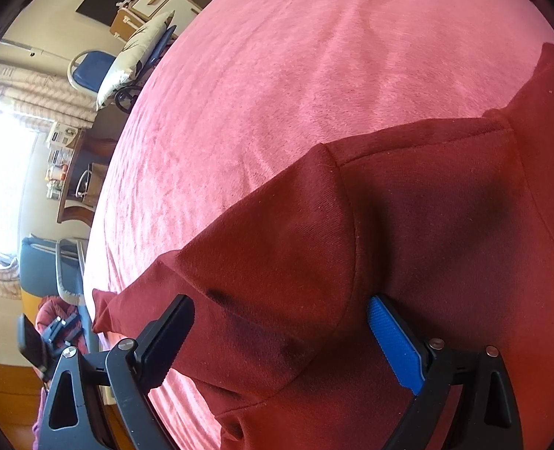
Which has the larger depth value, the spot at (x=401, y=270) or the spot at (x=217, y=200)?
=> the spot at (x=217, y=200)
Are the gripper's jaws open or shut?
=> The gripper's jaws are open, with a gap between them.
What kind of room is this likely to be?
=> Bedroom
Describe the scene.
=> A dark red piece of fabric lies rumpled on a pink cloth-covered surface, with a black gripper with blue inner pads reaching over it. In the background on the left are blue chairs, a shelf with assorted items and a bright curtained window.
